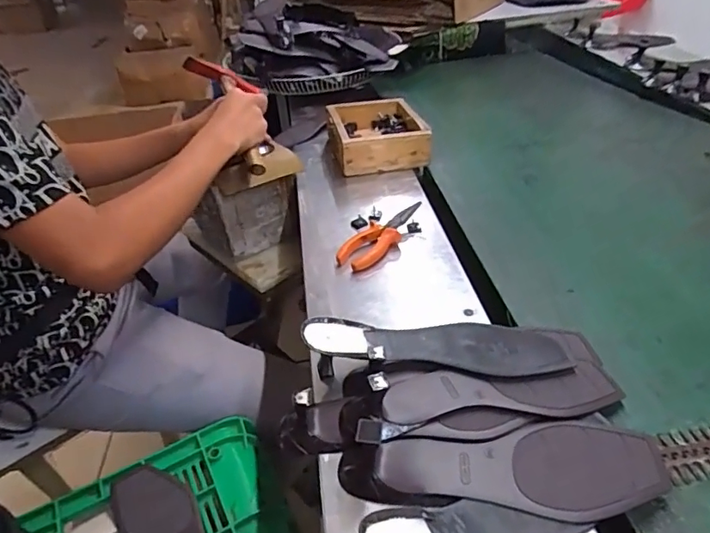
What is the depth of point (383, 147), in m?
0.887
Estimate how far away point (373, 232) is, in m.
0.674
